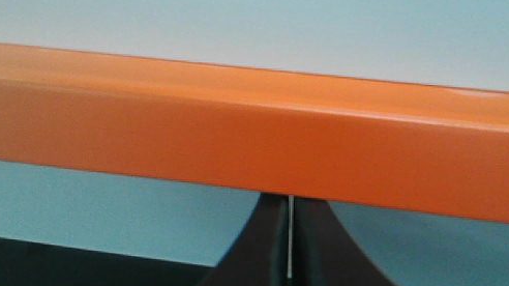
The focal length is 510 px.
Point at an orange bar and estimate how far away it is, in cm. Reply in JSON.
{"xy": [289, 144], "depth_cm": 10.6}
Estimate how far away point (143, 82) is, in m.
0.115
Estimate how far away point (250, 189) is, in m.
0.110
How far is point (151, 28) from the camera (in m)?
0.125
